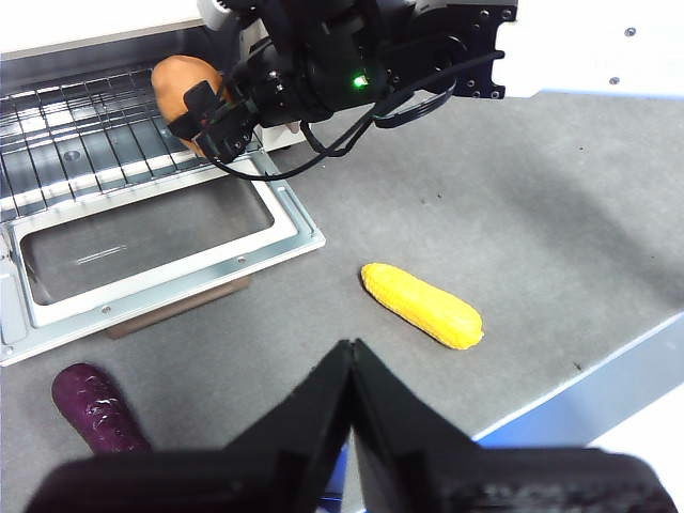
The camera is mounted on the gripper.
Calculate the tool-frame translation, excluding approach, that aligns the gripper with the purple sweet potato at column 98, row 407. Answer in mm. Left by 195 mm, down by 170 mm
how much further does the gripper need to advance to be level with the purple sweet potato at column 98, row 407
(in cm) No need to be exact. Approximately 21 cm
